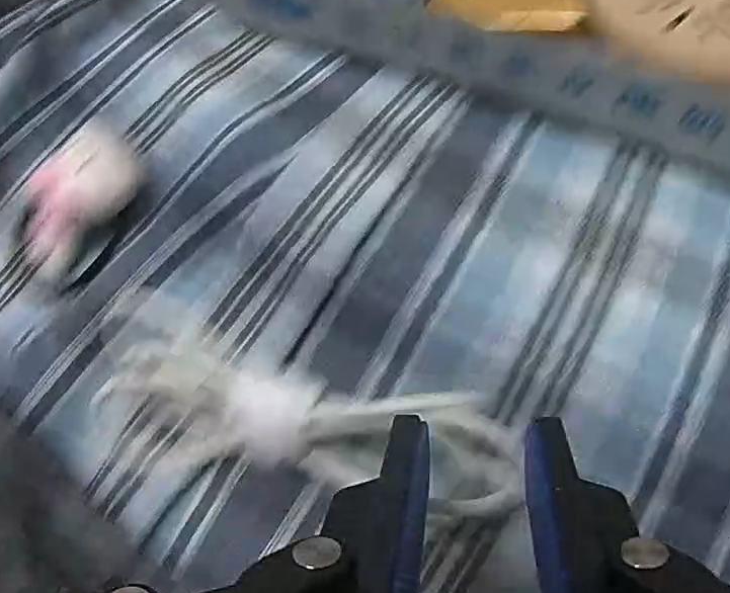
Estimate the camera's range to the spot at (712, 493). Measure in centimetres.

13.4 centimetres

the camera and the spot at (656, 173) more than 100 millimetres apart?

Yes

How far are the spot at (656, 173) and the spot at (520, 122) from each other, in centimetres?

4.7 centimetres

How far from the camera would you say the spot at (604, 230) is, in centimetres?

17.0 centimetres

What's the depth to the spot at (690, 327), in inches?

6.0 inches

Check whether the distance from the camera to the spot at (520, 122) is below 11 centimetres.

No

